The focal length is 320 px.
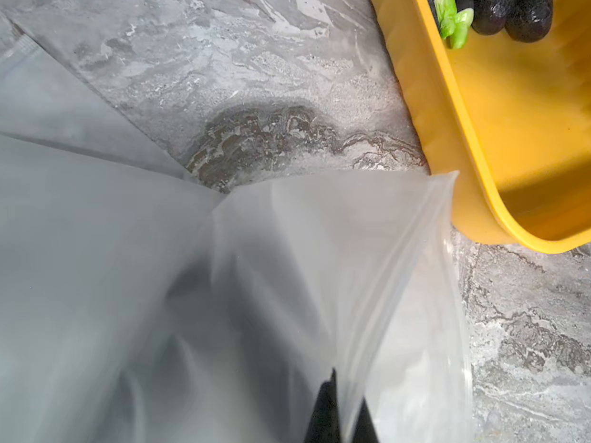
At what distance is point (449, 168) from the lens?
0.725 feet

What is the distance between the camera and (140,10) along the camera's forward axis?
234mm

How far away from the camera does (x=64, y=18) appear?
224 millimetres

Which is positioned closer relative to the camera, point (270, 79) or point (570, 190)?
point (270, 79)

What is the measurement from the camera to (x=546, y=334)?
252mm

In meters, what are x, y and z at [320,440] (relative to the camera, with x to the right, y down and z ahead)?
(0.006, 0.046, 0.071)

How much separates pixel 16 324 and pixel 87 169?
0.084 meters

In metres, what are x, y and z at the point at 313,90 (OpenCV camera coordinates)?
(0.015, -0.095, 0.249)

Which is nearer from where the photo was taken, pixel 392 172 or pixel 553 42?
pixel 392 172

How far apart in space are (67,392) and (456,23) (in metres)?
0.364

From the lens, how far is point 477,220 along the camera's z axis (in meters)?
0.210

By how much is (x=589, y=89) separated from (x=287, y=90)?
0.317 m

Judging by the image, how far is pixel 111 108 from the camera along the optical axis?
21.9cm

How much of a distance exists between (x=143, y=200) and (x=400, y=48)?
21.0 centimetres

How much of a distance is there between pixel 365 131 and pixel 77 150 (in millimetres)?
190

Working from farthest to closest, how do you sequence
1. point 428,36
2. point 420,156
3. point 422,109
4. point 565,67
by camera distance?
point 565,67
point 420,156
point 422,109
point 428,36

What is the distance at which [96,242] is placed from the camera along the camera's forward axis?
0.668ft

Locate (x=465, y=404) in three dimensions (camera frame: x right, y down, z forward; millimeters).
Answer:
(129, 129, 224)

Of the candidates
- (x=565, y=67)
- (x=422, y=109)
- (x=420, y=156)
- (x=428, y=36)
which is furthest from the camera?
(x=565, y=67)

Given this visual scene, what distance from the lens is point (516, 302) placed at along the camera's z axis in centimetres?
25.1

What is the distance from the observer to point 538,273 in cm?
26.1

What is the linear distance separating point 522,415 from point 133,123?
1.148 feet

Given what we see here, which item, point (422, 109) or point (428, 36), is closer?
point (428, 36)
